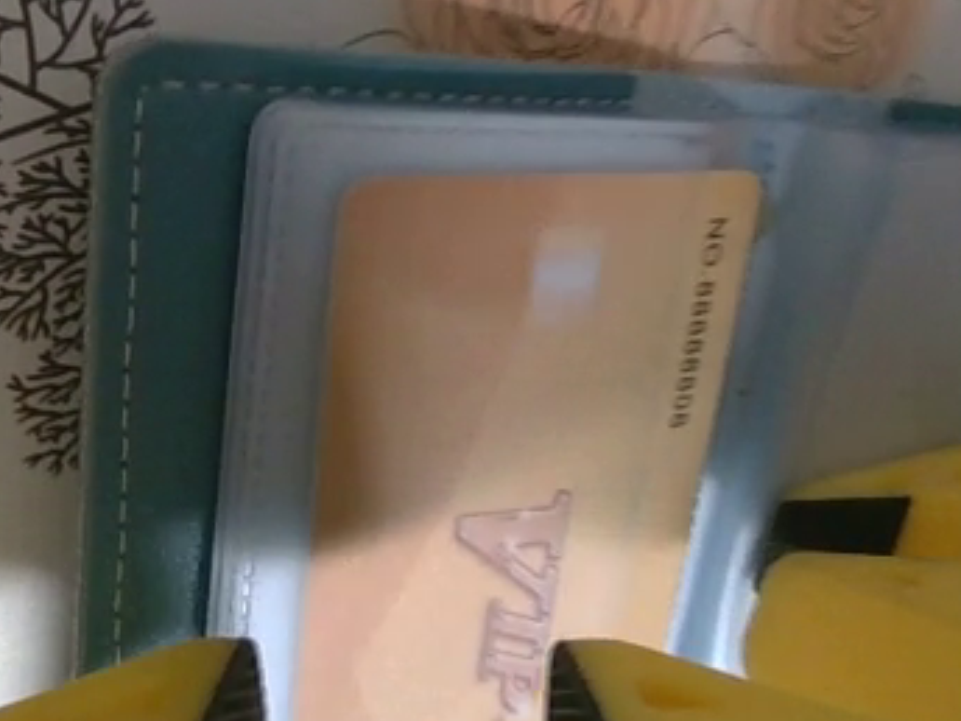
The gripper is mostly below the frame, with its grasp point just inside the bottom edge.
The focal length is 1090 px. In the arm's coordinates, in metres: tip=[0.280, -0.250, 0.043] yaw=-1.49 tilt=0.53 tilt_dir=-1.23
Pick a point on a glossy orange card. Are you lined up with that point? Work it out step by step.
Glossy orange card: pixel (529, 328)
Where the gripper would land: (333, 603)
Offset right in the image ≈ 0.022 m
Offset up in the image ≈ 0.024 m
Image right, in the arm's axes = (cos(yaw), sin(yaw)) = (cos(-1.49), sin(-1.49)) = (0.081, -0.997)
Image up, in the arm's axes = (-sin(yaw), cos(yaw)) = (0.997, 0.081)
Move = offset right · image right + offset up · image up = 0.022 · (0.081, -0.997) + 0.024 · (0.997, 0.081) = (0.026, -0.020) m
Target = tip + move = (0.280, -0.250) + (0.026, -0.020) = (0.306, -0.270) m
Distance to move = √(0.026² + (-0.020)²) = 0.033 m
Lined up (within 0.02 m)? 0.033 ≥ 0.02, so no
